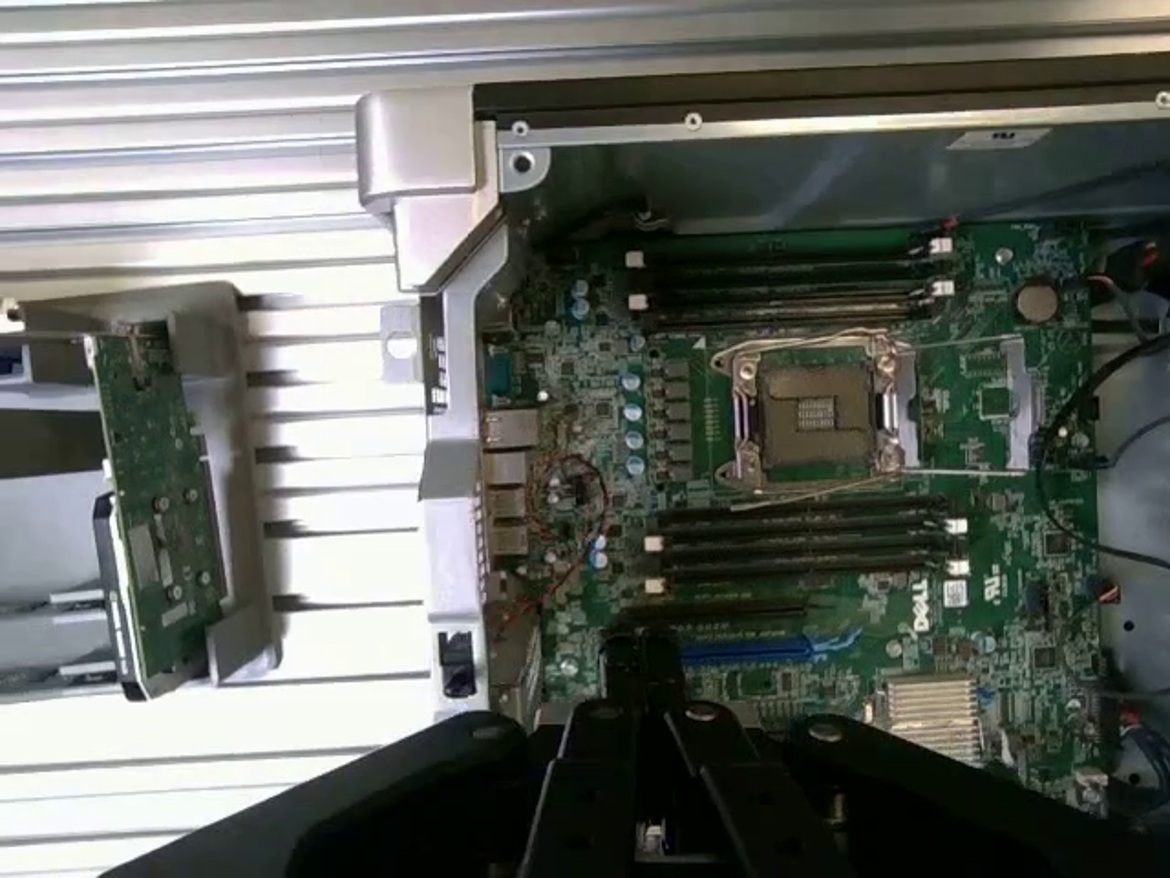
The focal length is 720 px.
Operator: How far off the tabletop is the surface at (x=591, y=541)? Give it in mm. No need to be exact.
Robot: 16
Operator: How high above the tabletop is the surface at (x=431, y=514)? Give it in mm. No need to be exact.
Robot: 163
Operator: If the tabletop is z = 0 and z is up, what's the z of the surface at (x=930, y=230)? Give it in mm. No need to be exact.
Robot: 16
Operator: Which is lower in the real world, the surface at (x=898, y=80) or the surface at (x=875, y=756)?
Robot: surface at (x=898, y=80)
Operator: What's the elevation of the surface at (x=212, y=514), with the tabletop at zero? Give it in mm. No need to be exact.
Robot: 24
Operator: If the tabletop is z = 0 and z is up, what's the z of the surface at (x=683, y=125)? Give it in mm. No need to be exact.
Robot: 160
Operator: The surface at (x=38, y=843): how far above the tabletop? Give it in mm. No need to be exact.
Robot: 0
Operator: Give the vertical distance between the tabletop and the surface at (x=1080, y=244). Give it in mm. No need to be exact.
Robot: 0
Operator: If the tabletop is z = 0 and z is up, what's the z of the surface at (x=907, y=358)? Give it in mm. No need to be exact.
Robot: 19
